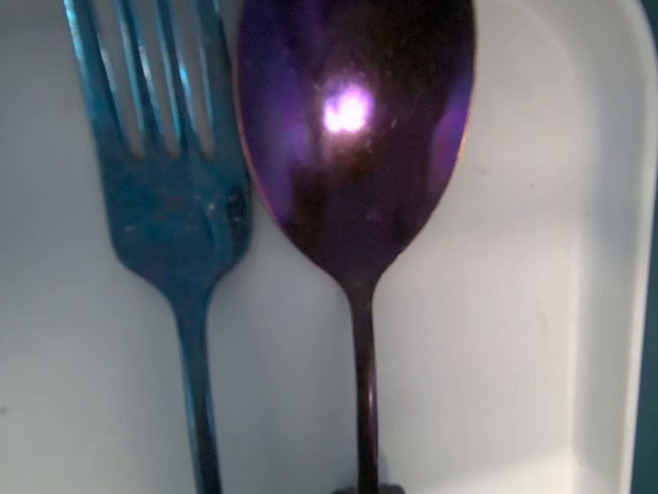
Query: What's the straight-line gap from fingertip to the glossy purple spoon?
[A] 2.2 cm
[B] 18.6 cm
[C] 4.4 cm
[D] 9.1 cm
Result: D
Query: What is the vertical displacement of the white tray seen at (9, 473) from the gripper axis in the gripper frame?
Result: 1.9 cm up.
Query: Where do I need to move, side to side and up and down, to be pointing at the blue fork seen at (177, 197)?
[A] 3.4 cm left and 6.5 cm down
[B] 3.4 cm right and 6.5 cm down
[C] 3.4 cm right and 6.5 cm up
[D] 3.4 cm left and 6.5 cm up
Result: D
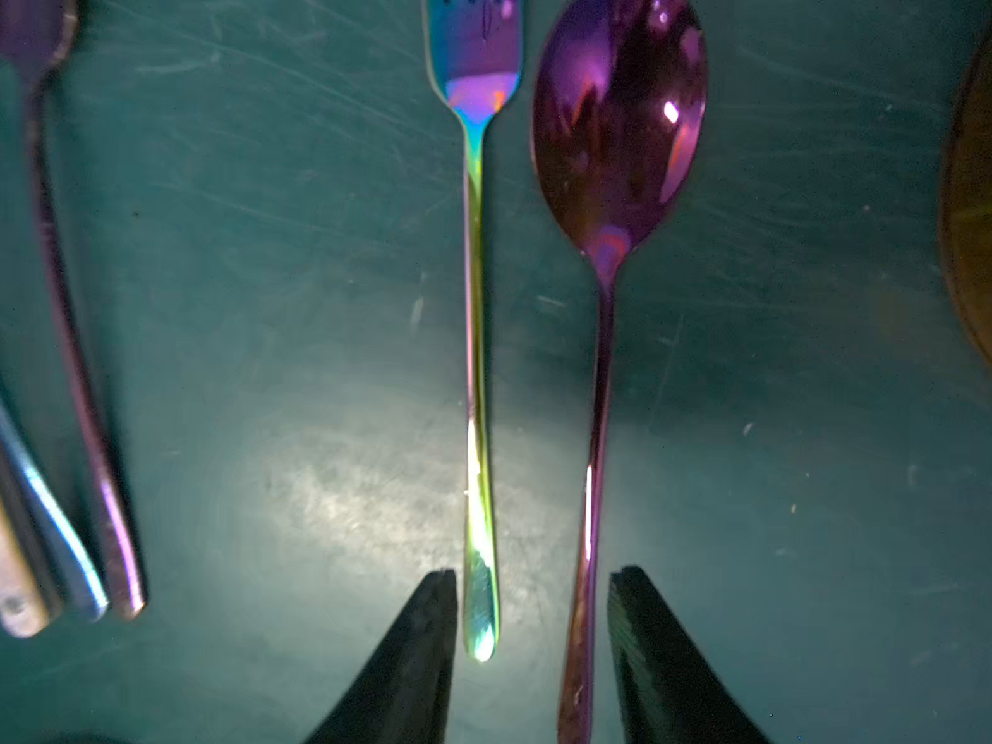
Query: What's the straight-line gap from fingertip to the purple spoon seen at (620, 96)?
[A] 90.0 cm
[B] 45.0 cm
[C] 22.5 cm
[D] 11.2 cm
Result: D
